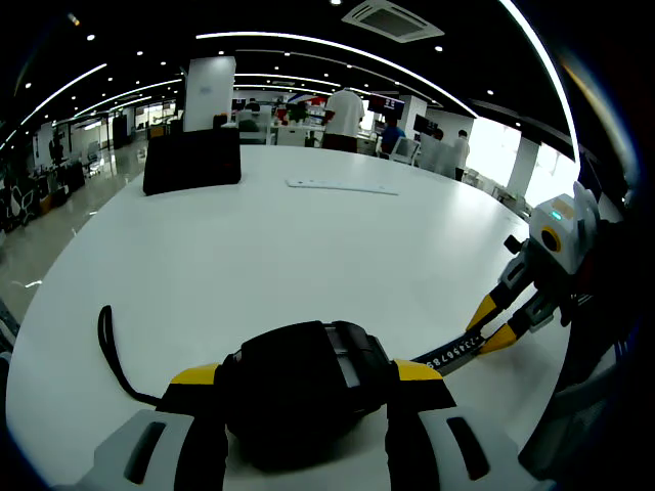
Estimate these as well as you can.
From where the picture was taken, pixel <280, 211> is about 348 millimetres away.
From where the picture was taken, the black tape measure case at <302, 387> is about 65 millimetres away.
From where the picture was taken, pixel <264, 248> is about 261 millimetres away.
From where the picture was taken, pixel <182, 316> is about 164 millimetres away.
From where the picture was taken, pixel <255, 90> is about 5071 millimetres away.
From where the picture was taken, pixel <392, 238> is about 331 millimetres away.
